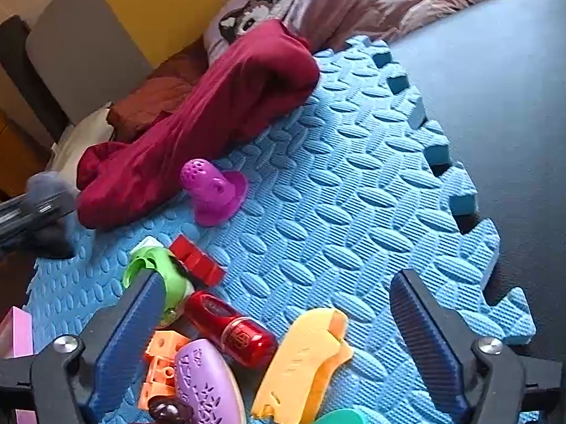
the on-screen vertical direction for getting the magenta perforated cone to the orange block near (159,367) is down
The way the red brick near (196,263) must go, vertically in the frame, to land at the magenta perforated cone is up.
toward the magenta perforated cone, the camera-relative depth direction for the purple oval case near (210,394): farther
Relative to the red bottle near (231,329), the purple oval case near (210,394) is, in the camera's directions, 10 millimetres to the left, 31 millimetres down and 24 millimetres back.
To reach the horizontal middle of the picture, the orange block near (159,367) must slide right.
